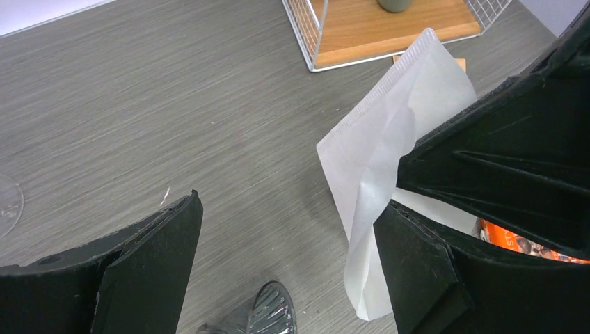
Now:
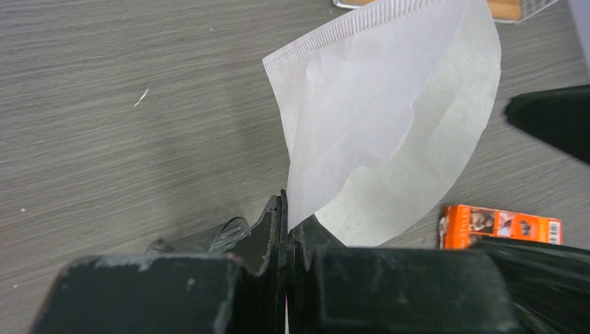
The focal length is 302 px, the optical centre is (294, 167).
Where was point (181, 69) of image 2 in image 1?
[194, 163]
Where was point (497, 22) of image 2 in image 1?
[462, 40]
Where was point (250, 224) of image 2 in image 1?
[288, 288]
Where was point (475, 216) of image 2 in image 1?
hidden
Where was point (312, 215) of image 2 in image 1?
moved
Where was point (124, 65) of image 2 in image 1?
[146, 173]
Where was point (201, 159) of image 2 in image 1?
[228, 237]
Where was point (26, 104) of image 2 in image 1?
[72, 228]
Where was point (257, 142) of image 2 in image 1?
[275, 207]
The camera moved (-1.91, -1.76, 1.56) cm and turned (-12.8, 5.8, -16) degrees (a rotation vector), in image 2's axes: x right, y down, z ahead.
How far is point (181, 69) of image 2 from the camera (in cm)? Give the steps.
In image 1: (194, 163)
Lens distortion: small
Without the rotation = (194, 163) rotated by (12.8, -5.8, 16) degrees = (170, 59)
Parallax in x = 170 - 181 = -11 px
Pixels from centre = 170 - 294 = -124 px
Depth = (focal length * move right - pixels from centre * move ahead) / parallax = (302 * (-1.91) - (-124) * 1.56) / (-11) = (-576.82 - (-193.44)) / (-11) = -383.38 / (-11) = 34.9 cm
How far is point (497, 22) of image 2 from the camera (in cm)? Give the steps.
In image 1: (462, 40)
Lens distortion: small
Without the rotation = (462, 40) rotated by (12.8, -5.8, 16) degrees = (478, 15)
Parallax in x = 478 - 497 = -19 px
Pixels from centre = 478 - 294 = 184 px
Depth = (focal length * move right - pixels from centre * move ahead) / parallax = (302 * (-1.91) - 184 * 1.56) / (-19) = (-576.82 - 287.04) / (-19) = -863.86 / (-19) = 45.5 cm
